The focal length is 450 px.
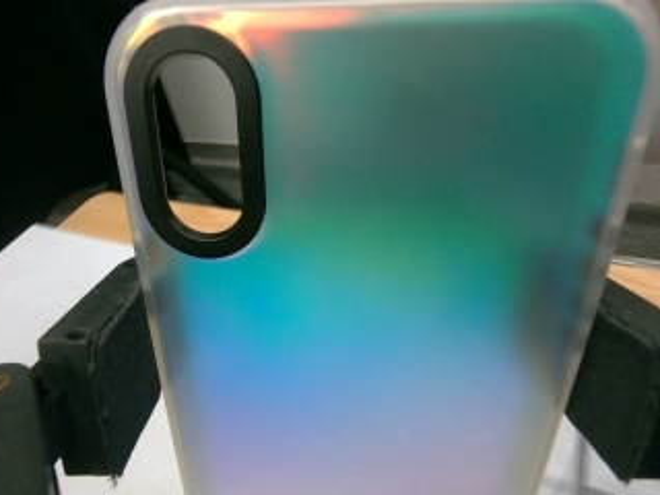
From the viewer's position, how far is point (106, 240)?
0.51 metres

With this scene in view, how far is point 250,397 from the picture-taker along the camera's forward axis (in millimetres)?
79

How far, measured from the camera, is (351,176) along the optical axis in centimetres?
6.2

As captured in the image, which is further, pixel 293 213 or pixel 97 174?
pixel 97 174

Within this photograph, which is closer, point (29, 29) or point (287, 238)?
point (287, 238)

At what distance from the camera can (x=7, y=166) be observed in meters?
1.14

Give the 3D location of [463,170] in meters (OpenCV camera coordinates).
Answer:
(0.018, -0.011, 0.062)

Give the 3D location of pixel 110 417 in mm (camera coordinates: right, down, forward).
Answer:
(-34, 26, 67)

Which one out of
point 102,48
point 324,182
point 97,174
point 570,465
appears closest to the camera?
point 324,182

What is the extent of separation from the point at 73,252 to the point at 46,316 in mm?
91

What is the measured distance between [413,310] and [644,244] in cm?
138.5

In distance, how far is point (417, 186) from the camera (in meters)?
0.06

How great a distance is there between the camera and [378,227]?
0.07 meters

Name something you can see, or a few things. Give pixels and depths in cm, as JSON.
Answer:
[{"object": "iridescent phone case", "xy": [386, 300], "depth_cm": 7.1}]

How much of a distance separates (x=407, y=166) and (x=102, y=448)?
0.06 meters

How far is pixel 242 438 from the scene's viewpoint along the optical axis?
0.08 metres

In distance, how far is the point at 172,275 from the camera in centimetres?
6.9
